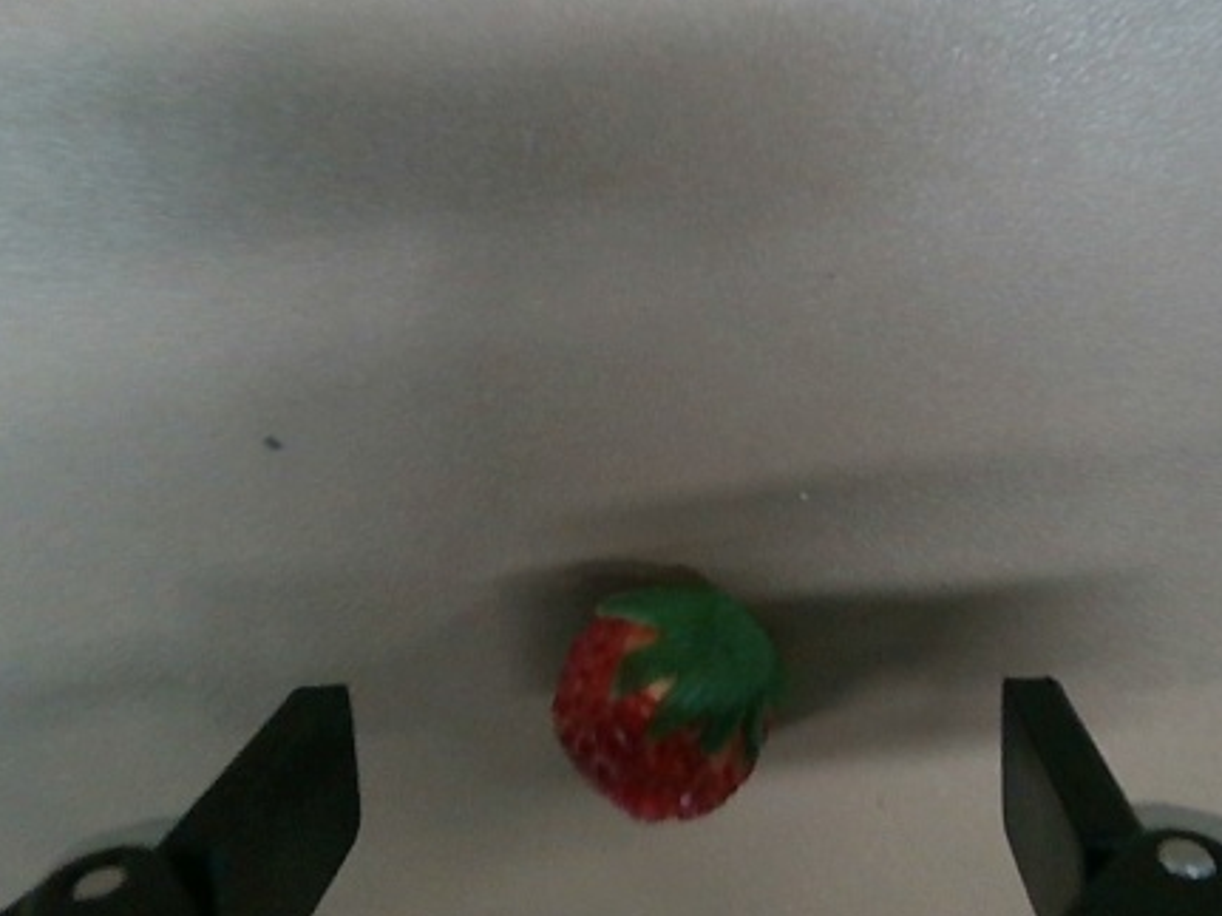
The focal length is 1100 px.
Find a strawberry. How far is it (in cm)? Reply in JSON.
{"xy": [673, 673], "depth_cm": 15.7}
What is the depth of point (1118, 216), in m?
0.163
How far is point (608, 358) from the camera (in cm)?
17.0
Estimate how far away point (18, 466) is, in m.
0.177
